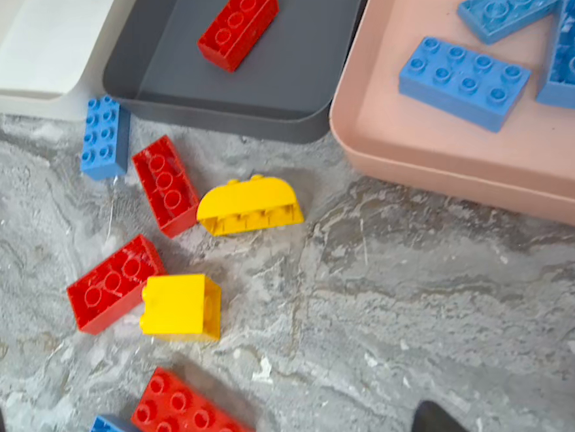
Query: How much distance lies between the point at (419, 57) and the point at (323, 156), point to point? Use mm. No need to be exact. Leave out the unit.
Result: 82
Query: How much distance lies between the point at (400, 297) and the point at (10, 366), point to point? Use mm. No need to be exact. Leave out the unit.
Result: 269
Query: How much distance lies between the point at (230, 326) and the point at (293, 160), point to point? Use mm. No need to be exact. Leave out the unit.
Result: 113
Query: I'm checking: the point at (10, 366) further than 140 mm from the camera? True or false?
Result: True
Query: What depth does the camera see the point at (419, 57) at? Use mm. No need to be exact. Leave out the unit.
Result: 289
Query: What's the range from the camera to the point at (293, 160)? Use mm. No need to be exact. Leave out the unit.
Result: 310
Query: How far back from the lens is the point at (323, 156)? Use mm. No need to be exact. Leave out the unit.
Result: 307
